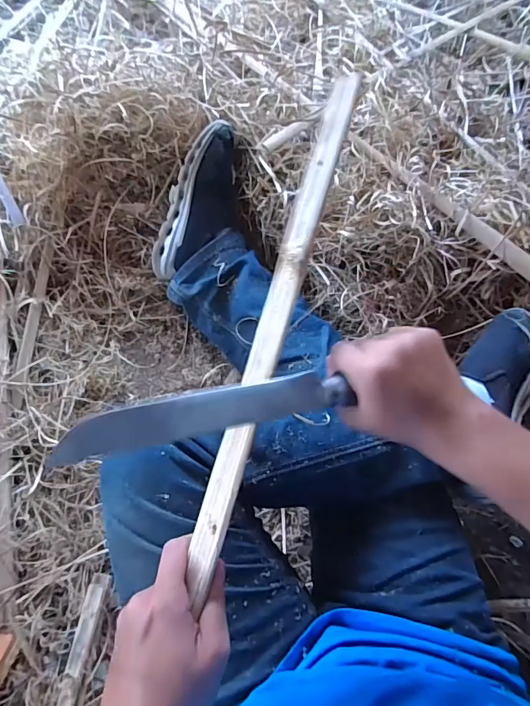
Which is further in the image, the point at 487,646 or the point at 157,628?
the point at 487,646

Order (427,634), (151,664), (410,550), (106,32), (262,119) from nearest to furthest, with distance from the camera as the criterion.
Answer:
(151,664) → (427,634) → (410,550) → (262,119) → (106,32)

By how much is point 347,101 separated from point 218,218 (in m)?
0.421

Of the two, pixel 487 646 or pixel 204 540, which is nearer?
pixel 204 540

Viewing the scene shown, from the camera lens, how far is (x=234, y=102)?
706mm

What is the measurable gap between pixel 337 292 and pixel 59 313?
1.514 ft

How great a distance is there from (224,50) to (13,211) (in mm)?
452

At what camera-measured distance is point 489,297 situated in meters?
0.698

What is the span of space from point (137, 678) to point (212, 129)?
2.220 feet

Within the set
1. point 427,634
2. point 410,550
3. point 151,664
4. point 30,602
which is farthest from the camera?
point 30,602

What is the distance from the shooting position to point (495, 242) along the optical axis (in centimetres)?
62.0

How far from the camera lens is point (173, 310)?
778mm

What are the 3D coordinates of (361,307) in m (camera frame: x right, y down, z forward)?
(0.150, -0.070, 0.673)

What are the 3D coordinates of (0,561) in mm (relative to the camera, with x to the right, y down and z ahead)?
(-378, 297, 615)

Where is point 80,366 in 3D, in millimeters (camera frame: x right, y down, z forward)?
(-312, 23, 728)

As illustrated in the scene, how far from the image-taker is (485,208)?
63.2cm

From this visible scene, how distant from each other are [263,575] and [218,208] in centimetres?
55.1

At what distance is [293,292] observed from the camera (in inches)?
12.52

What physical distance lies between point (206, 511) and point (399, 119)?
64.2cm

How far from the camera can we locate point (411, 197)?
62.9cm

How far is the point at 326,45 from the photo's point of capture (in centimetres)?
79.3

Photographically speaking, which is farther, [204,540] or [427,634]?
[427,634]

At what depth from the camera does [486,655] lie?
0.433 metres
